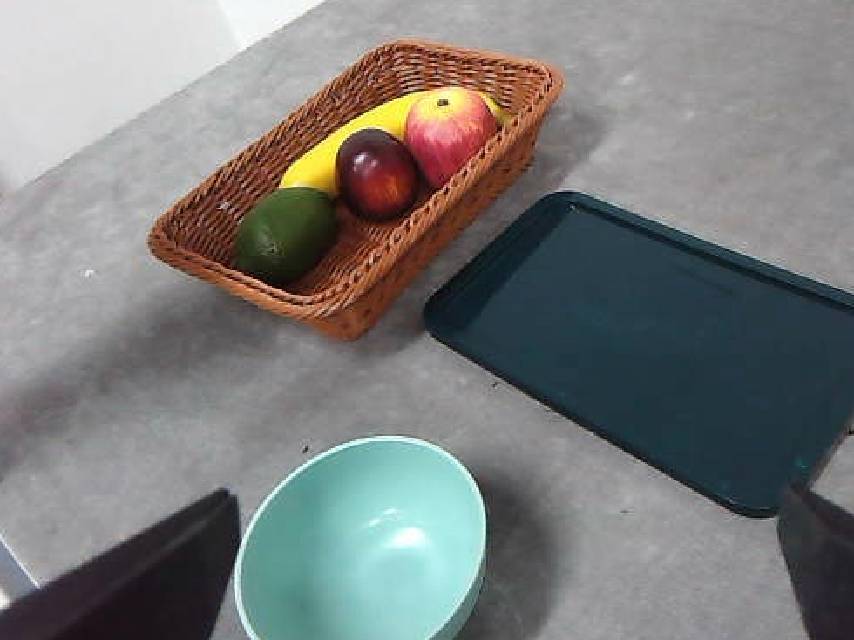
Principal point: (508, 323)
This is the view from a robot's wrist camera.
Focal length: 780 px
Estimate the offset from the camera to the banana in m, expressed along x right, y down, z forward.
(-0.148, -0.121, 0.605)
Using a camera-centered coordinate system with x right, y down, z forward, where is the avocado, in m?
(-0.155, -0.062, 0.543)
